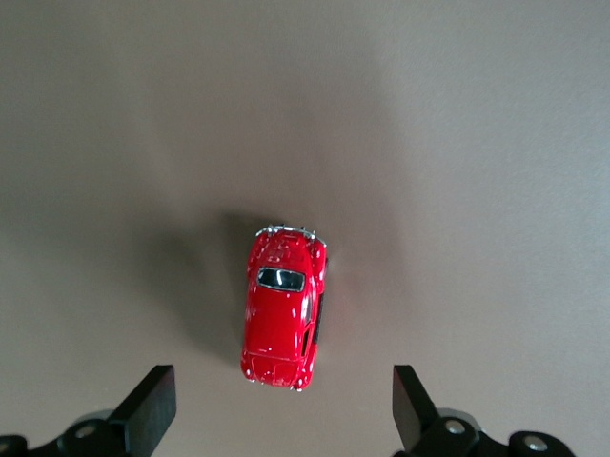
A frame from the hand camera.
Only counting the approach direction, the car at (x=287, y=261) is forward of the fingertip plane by 3.9 cm.
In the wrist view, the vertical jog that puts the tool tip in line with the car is 4.4 cm up.
